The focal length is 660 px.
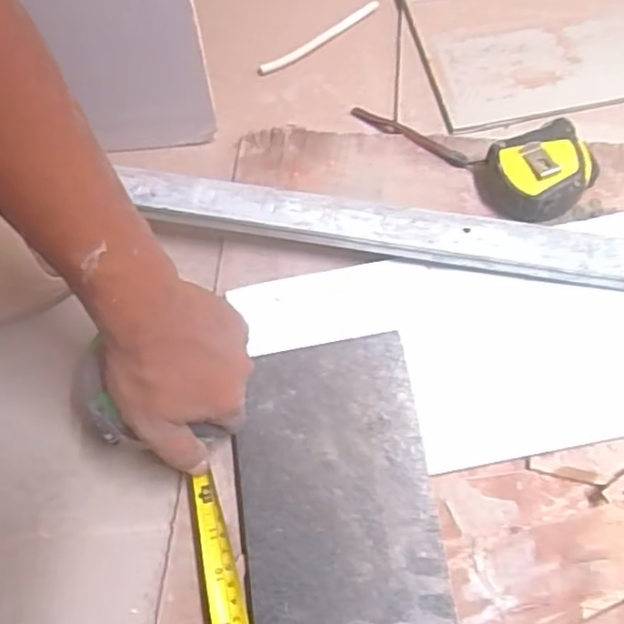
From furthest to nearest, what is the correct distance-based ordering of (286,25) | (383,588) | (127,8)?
(286,25)
(127,8)
(383,588)

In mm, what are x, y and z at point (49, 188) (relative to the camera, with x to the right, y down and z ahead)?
(-119, -56, 297)

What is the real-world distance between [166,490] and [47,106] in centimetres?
27.6

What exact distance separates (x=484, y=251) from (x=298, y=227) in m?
0.137

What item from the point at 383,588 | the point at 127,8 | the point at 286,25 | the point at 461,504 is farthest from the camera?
the point at 286,25

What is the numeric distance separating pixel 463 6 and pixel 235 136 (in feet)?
0.850

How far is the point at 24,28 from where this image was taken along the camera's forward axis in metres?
0.267

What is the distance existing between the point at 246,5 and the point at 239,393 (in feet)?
1.431

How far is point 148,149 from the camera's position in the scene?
57.9cm

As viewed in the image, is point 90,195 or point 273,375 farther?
point 273,375

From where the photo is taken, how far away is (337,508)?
420 mm

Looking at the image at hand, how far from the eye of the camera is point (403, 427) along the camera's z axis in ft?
1.430

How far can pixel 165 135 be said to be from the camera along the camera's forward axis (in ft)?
1.876

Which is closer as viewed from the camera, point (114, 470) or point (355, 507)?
point (355, 507)

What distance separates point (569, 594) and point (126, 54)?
0.496m

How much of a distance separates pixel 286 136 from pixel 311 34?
0.131 metres

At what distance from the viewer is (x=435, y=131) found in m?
0.568

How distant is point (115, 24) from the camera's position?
492 millimetres

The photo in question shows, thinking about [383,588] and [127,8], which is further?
[127,8]

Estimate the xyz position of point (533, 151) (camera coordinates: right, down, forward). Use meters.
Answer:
(0.172, -0.125, 0.509)

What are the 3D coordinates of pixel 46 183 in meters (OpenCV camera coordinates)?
(-0.119, -0.058, 0.294)

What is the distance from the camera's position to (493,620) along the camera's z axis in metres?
0.405

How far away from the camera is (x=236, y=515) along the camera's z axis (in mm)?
441
